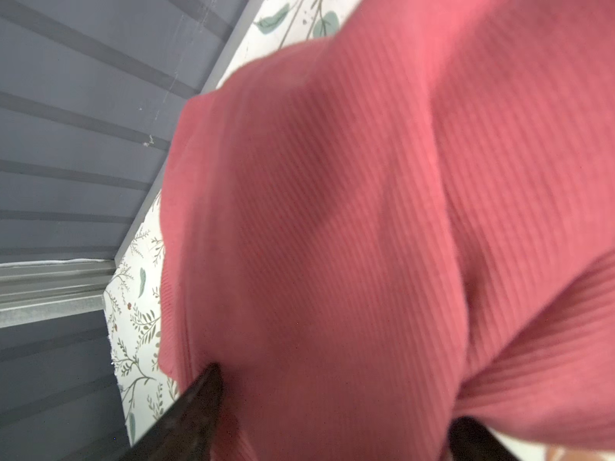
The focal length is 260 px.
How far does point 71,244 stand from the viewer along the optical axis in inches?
11.97

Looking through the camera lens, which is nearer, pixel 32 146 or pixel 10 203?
pixel 32 146

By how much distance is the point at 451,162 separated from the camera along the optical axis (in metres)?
0.05

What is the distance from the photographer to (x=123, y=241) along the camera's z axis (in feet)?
1.09

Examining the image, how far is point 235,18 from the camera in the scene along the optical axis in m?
0.20

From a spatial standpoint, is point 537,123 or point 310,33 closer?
point 537,123

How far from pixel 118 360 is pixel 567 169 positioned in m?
0.37

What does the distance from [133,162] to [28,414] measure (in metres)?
0.25

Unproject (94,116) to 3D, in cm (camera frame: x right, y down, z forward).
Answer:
(-16.8, -8.4, 21.1)

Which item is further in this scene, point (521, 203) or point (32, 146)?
point (32, 146)

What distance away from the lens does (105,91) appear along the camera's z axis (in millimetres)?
200

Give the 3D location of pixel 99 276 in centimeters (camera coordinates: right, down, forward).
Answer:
(-26.3, 5.4, 33.6)

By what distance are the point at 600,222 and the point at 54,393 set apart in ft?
1.39

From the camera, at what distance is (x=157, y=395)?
0.23 metres

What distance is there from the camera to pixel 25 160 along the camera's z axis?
0.693 feet

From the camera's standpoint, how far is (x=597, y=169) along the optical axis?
4.5 centimetres

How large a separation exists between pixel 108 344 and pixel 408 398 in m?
0.40

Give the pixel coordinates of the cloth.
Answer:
(346, 200)
